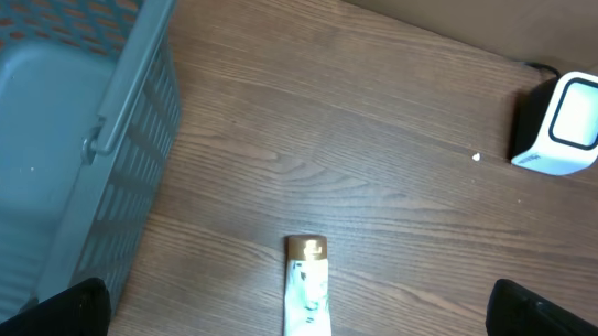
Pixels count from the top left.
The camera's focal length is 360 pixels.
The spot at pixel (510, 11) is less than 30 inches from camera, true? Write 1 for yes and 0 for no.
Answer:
1
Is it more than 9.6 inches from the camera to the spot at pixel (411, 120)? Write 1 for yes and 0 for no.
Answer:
1
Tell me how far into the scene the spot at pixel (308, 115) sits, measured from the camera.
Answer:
approximately 19.6 inches
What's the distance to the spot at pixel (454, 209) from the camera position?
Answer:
approximately 19.9 inches
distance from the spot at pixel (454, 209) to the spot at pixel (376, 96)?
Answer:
approximately 7.7 inches
